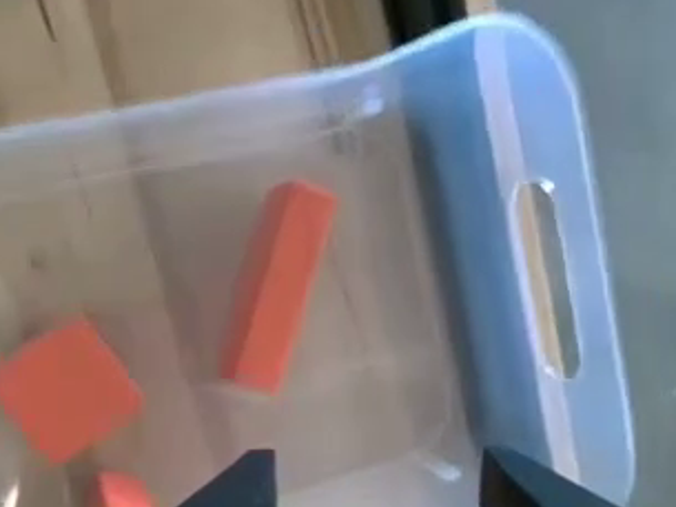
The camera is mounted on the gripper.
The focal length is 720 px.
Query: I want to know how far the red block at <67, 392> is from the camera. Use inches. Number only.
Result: 7.5
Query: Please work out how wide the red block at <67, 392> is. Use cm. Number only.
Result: 3.0
